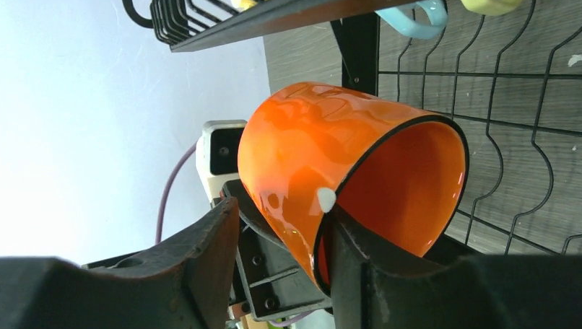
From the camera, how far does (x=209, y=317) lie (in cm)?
9.1

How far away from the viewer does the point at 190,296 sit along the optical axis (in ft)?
0.242

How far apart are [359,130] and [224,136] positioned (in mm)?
157

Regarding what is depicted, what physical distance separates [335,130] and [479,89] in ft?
0.691

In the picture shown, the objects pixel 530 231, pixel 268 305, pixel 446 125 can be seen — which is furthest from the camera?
pixel 530 231

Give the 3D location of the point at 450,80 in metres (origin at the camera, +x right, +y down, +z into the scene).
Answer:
(0.147, -0.077, 0.288)

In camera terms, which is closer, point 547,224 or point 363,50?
point 547,224

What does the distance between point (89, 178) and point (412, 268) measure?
0.772 m

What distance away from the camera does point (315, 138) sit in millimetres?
127

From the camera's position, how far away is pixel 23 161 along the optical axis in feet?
2.051

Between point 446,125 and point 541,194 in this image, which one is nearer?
point 446,125

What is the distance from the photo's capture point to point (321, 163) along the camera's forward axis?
0.388 feet

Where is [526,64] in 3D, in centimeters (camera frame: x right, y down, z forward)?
(18.3, -7.8, 24.4)

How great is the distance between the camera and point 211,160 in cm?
25.1

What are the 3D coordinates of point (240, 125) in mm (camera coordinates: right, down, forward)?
(-42, -32, 258)

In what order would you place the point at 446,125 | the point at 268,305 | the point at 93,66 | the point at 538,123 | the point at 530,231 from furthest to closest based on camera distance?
1. the point at 93,66
2. the point at 530,231
3. the point at 538,123
4. the point at 268,305
5. the point at 446,125

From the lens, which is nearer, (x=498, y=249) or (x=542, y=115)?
(x=542, y=115)

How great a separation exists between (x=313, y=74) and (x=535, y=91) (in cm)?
35.8

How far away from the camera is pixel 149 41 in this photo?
2.254 feet

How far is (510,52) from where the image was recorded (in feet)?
0.835

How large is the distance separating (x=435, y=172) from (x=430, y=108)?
0.182 metres

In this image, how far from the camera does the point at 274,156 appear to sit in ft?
0.467

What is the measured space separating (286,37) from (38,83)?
0.506 metres
